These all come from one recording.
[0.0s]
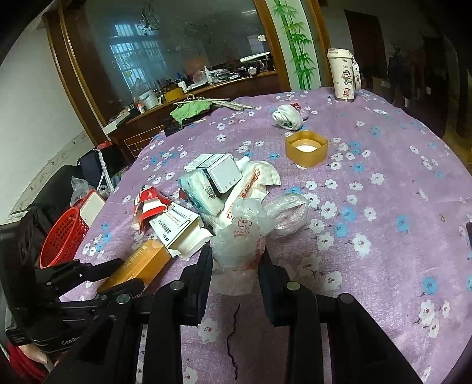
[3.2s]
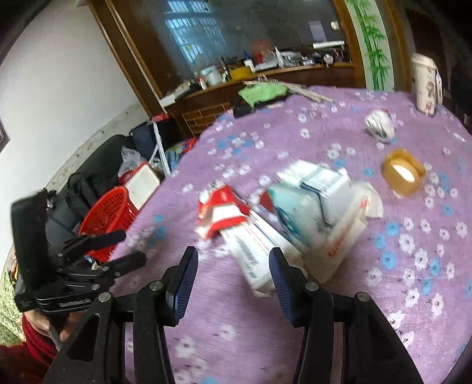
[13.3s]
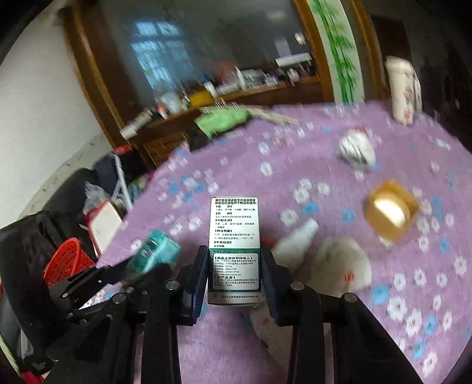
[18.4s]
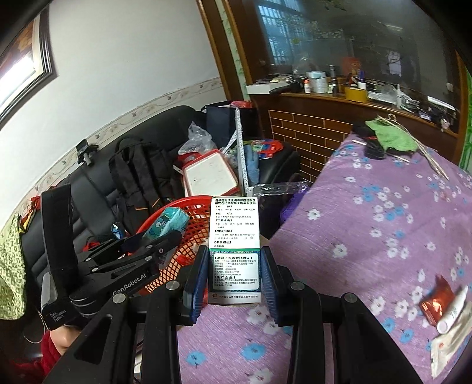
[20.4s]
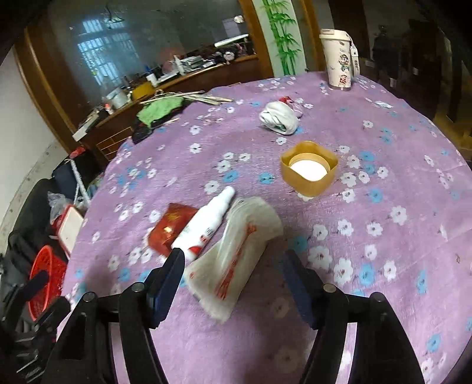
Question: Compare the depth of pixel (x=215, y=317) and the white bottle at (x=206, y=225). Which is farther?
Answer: the white bottle at (x=206, y=225)

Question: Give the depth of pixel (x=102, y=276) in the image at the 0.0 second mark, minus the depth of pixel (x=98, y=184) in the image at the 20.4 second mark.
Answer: -28.5 inches

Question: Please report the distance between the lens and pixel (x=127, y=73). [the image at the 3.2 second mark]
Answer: approx. 38.4 inches

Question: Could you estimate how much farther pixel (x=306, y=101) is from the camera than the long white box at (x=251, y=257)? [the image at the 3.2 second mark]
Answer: approx. 11.6 inches

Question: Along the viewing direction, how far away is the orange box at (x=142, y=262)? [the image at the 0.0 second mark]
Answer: approx. 7.0 inches

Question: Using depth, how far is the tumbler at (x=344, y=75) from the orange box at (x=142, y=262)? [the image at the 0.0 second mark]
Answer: approx. 26.6 inches

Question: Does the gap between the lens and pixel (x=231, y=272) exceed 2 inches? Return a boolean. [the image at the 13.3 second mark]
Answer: true

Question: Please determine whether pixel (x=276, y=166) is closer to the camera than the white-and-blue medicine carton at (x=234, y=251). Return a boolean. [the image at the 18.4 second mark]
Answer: false

